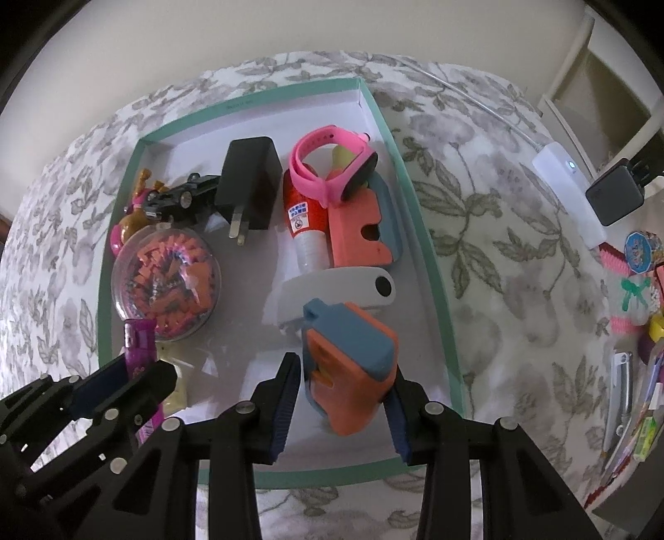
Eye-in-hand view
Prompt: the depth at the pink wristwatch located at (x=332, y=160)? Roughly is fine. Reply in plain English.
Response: The distance between the lens and the pink wristwatch located at (x=332, y=160) is 0.18 m.

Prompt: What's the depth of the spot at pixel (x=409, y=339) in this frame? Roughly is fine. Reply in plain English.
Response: The spot at pixel (x=409, y=339) appears at a camera distance of 0.15 m.

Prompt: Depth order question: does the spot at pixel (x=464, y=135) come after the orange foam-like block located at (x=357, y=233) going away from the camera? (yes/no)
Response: yes

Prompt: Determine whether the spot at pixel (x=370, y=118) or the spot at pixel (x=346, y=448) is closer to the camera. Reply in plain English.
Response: Of the two, the spot at pixel (x=370, y=118) and the spot at pixel (x=346, y=448), the one nearest the camera is the spot at pixel (x=346, y=448).

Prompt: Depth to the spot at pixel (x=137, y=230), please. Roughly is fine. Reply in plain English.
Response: From where the picture was taken, the spot at pixel (x=137, y=230) is about 0.13 m away.

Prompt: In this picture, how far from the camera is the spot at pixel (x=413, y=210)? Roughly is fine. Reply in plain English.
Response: In this image, the depth of the spot at pixel (x=413, y=210) is roughly 0.14 m.

